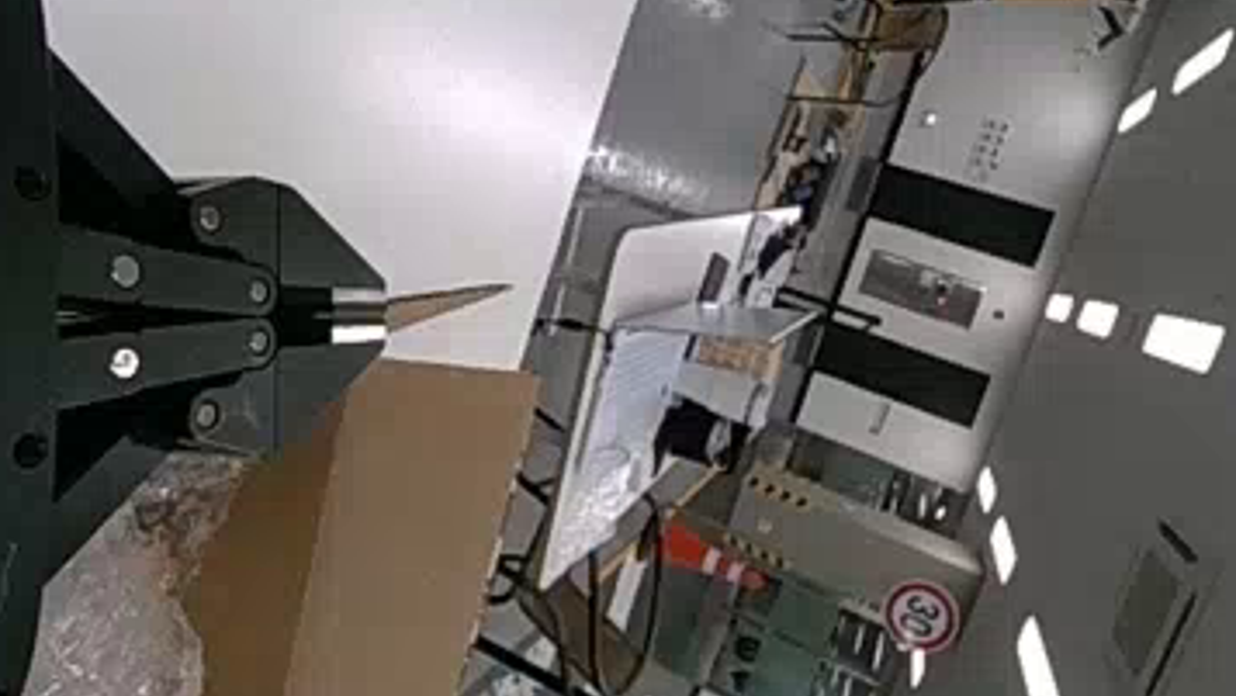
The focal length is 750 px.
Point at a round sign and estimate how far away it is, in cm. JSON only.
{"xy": [922, 614], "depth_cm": 460.5}
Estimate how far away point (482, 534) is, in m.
0.319
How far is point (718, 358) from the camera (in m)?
1.507
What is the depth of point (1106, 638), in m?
4.144
